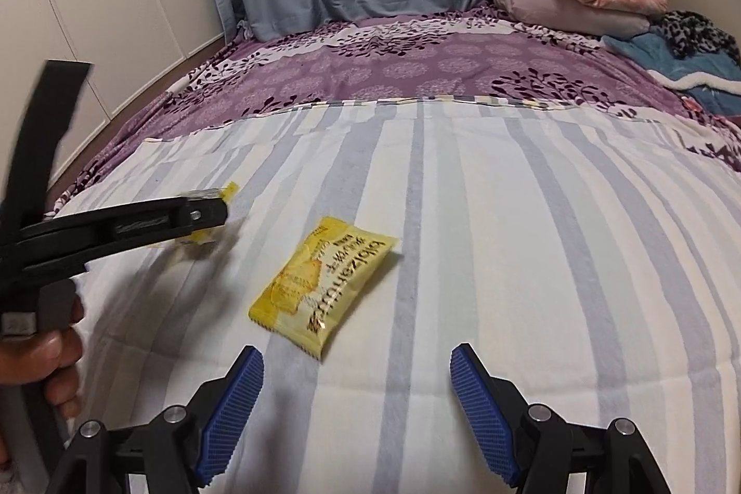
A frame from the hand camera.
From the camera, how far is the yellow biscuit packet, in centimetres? 15.5
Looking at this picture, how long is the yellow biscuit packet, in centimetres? 7.3
